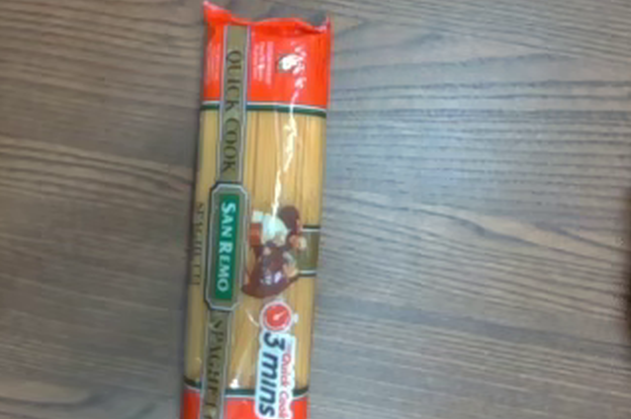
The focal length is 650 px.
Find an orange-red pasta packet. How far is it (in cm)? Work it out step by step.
Pixel: (266, 78)
Edge pixels: (192, 247), (316, 254)
Size in the image = √((316 - 192)² + (254 - 247)²) = 124 px
Real size ≈ 8.1 cm
Depth = focal length × real size / size in the image = 650 × 8.1 / 124 = 42.5 cm
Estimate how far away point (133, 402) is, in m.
0.438
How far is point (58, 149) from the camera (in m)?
0.445
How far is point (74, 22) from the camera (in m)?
0.449
